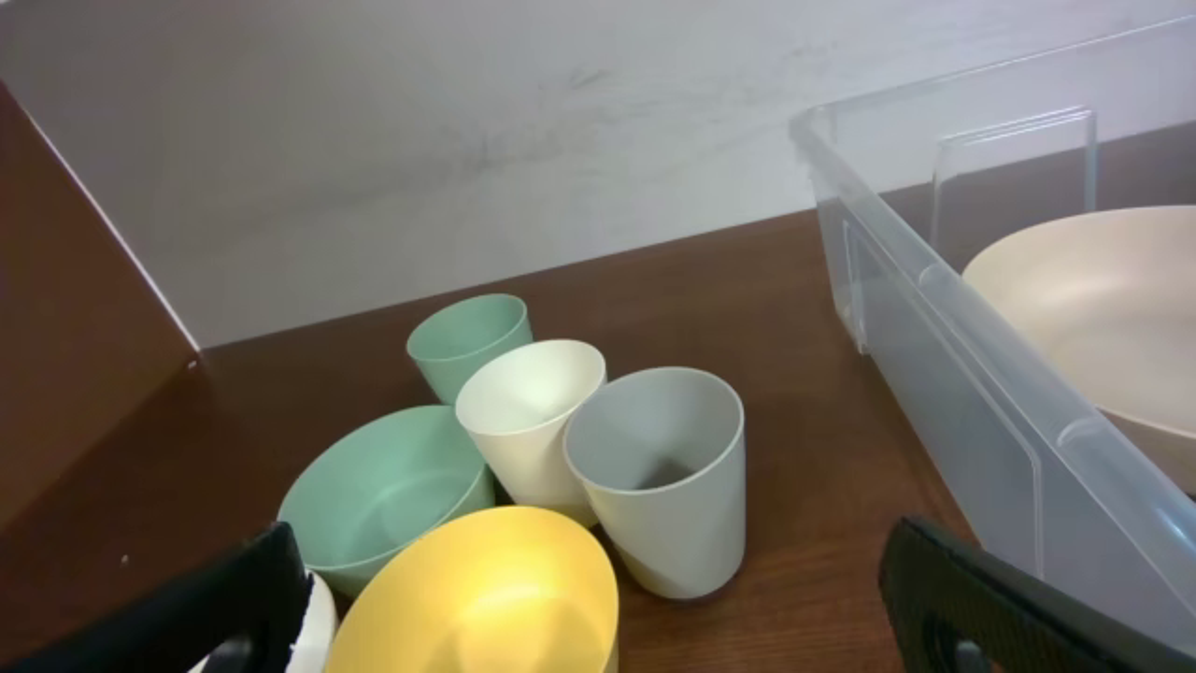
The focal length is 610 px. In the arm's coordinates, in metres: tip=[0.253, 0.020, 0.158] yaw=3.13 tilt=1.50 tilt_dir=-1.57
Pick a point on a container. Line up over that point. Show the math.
Container: pixel (961, 157)
Spot straight below the gripper: below the image
Gap right in the image ≈ 0.234 m
Gap up in the image ≈ 0.351 m
Image right, in the arm's axes = (cos(yaw), sin(yaw)) = (cos(3.13), sin(3.13)) = (-1.000, 0.012)
Image up, in the arm's axes = (-sin(yaw), cos(yaw)) = (-0.012, -1.000)
Move = gap right × image right + gap up × image up = 0.234 × (-1.000, 0.012) + 0.351 × (-0.012, -1.000) = (-0.238, -0.348) m
New position = tip + move = (0.253, 0.020) + (-0.238, -0.348) = (0.015, -0.328) m
Distance to move = √((-0.238)² + (-0.348)²) = 0.422 m
Lined up before moving (within 0.02 m)? 0.422 ≥ 0.02, so no
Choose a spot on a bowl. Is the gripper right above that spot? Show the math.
Bowl: pixel (492, 599)
Spot straight below the gripper: below the image
Gap right in the image ≈ -0.093 m
Gap up in the image ≈ 0.123 m
Image right, in the arm's axes = (cos(yaw), sin(yaw)) = (cos(3.13), sin(3.13)) = (-1.000, 0.012)
Image up, in the arm's axes = (-sin(yaw), cos(yaw)) = (-0.012, -1.000)
Move = gap right × image right + gap up × image up = -0.093 × (-1.000, 0.012) + 0.123 × (-0.012, -1.000) = (0.092, -0.124) m
New position = tip + move = (0.253, 0.020) + (0.092, -0.124) = (0.345, -0.104) m
Distance to move = √(0.092² + (-0.124)²) = 0.154 m
Lined up (within 0.02 m)? 0.154 ≥ 0.02, so no
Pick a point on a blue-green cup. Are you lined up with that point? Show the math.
Blue-green cup: pixel (479, 328)
Spot straight below the gripper: below the image
Gap right in the image ≈ -0.108 m
Gap up in the image ≈ 0.293 m
Image right, in the arm's axes = (cos(yaw), sin(yaw)) = (cos(3.13), sin(3.13)) = (-1.000, 0.012)
Image up, in the arm's axes = (-sin(yaw), cos(yaw)) = (-0.012, -1.000)
Move = gap right × image right + gap up × image up = -0.108 × (-1.000, 0.012) + 0.293 × (-0.012, -1.000) = (0.104, -0.294) m
New position = tip + move = (0.253, 0.020) + (0.104, -0.294) = (0.357, -0.274) m
Distance to move = √(0.104² + (-0.294)²) = 0.312 m
Lined up (within 0.02 m)? 0.312 ≥ 0.02, so no
